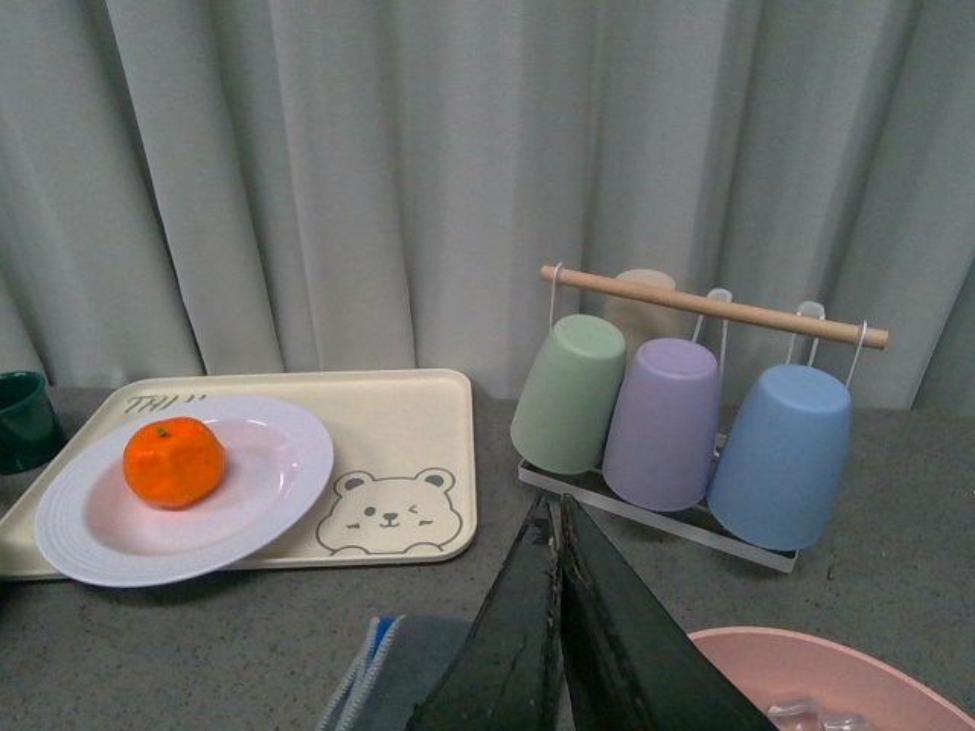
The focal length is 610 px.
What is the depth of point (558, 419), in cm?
44.6
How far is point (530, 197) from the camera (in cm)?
54.8
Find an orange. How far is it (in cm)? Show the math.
Position in the image: (174, 460)
Edge pixels: (147, 425), (199, 498)
Apparent size = √((199 - 147)² + (498 - 425)²) = 90 px
True size ≈ 7.2 cm
Depth = focal length × true size / apparent size = 610 × 7.2 / 90 = 48.8 cm
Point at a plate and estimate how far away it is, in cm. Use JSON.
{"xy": [96, 532], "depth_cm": 45.0}
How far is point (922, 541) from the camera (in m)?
0.475
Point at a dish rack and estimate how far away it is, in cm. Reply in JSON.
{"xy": [692, 524], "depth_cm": 47.2}
